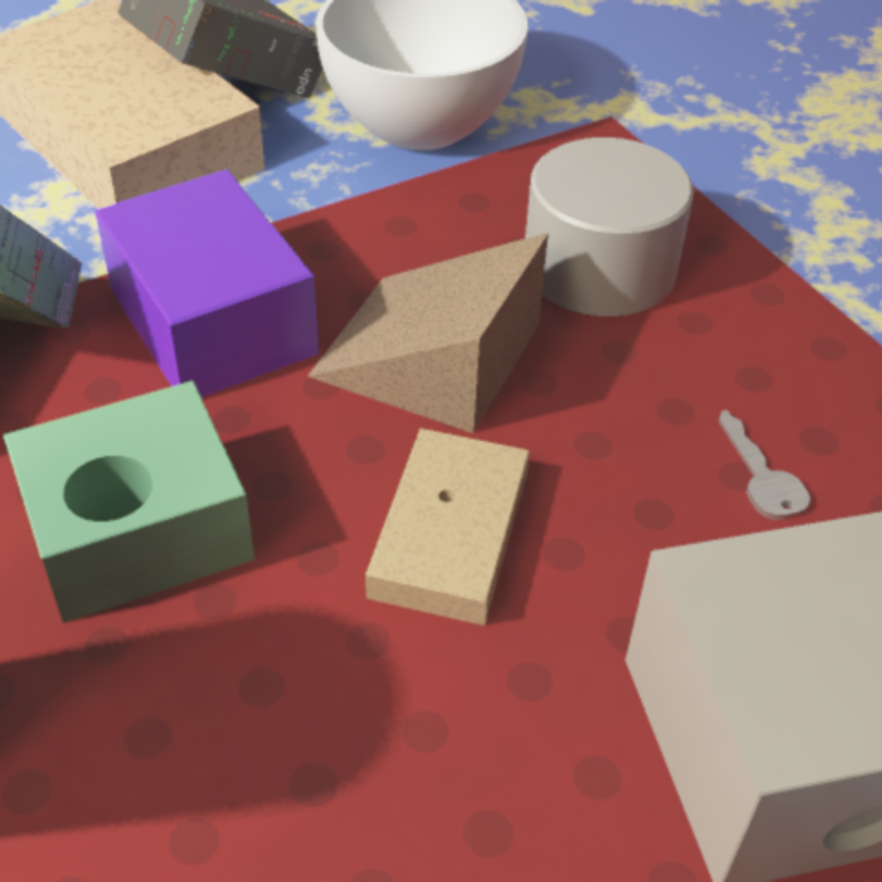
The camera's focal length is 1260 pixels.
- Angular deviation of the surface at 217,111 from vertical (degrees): 89
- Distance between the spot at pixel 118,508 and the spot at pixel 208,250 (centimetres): 10.2
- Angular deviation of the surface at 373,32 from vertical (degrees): 20
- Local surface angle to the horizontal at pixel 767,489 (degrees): 0
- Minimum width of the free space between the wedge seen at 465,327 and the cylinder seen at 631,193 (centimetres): 1.4
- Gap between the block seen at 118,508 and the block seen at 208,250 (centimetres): 2.3
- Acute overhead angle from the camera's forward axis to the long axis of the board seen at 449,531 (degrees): 13
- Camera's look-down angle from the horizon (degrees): 47
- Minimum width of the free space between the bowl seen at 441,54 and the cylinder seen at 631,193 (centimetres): 5.2
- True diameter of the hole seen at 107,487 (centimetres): 2.7
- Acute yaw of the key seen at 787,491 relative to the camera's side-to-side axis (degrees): 73
